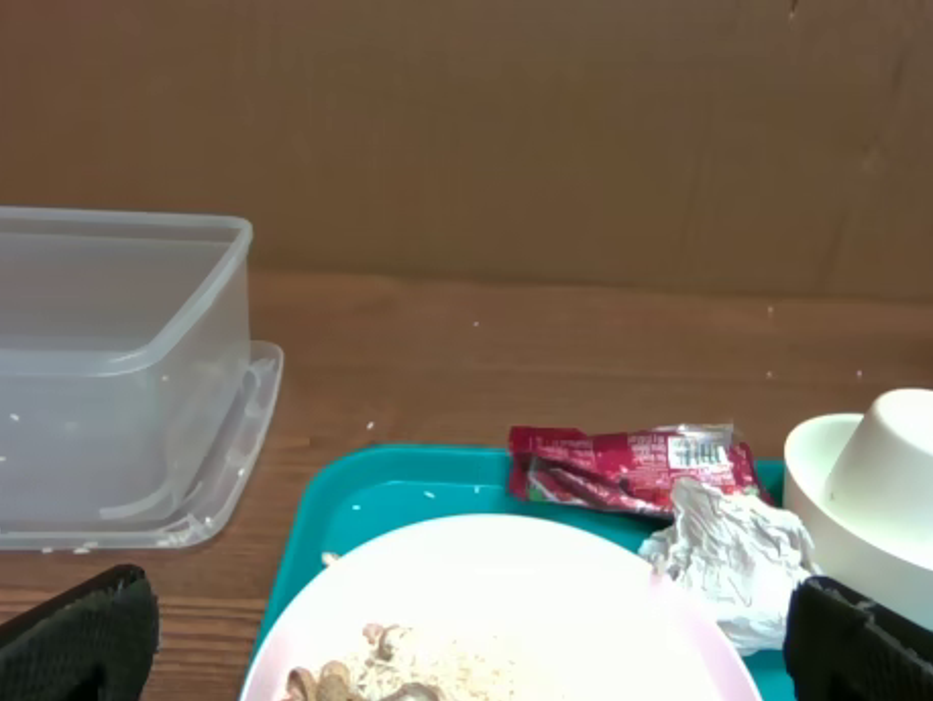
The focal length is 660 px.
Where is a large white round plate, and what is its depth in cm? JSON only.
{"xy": [510, 577], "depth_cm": 29.3}
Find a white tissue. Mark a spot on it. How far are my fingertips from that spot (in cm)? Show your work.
Where the fingertips would meet: at (468, 603), depth ≈ 9.5 cm
White tissue: at (732, 551), depth ≈ 28.0 cm
Ahead = object depth − fingertip depth = 28.0 − 9.5 = 18.5 cm
Right of the fingertips ≈ 11.0 cm
Down from the fingertips ≈ 4.4 cm
Straight-line distance = √(ahead² + right² + down²) = √(18.5² + 11.0² + 4.4²) = 22.0 cm
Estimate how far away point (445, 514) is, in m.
0.343
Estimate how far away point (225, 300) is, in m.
0.342
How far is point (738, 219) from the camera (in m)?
0.589
